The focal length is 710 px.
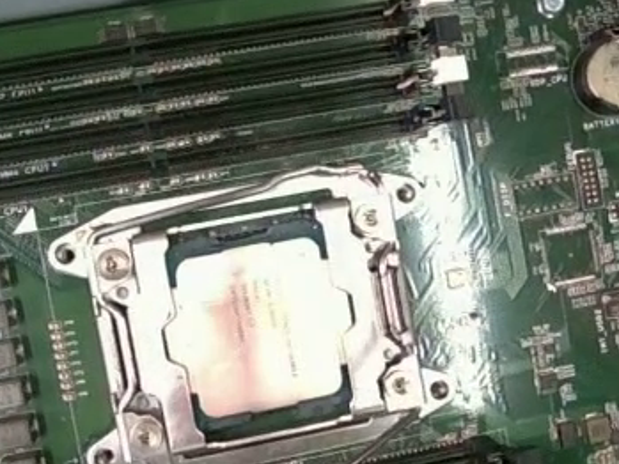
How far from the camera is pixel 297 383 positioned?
18.7 cm

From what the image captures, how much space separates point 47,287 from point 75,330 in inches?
0.54

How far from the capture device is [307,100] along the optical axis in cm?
19.4

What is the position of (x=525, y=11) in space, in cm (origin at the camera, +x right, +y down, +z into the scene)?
(6.2, -6.3, 20.8)

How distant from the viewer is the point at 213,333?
183 mm

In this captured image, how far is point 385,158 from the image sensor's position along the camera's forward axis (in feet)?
0.654

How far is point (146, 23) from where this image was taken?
0.620 ft

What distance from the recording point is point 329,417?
0.625ft

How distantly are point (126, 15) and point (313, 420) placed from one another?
0.397 ft

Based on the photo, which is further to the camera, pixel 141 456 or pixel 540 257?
pixel 540 257

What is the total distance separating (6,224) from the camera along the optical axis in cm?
18.2

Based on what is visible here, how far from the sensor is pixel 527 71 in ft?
0.682

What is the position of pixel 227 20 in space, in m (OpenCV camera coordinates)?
(-0.022, -0.058, 0.193)

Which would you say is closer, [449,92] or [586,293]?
[449,92]

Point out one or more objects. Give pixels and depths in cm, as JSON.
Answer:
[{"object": "green motherboard", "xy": [582, 227], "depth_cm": 21.0}, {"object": "cpu", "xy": [254, 333], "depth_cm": 18.5}]

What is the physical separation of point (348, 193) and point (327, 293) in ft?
0.091
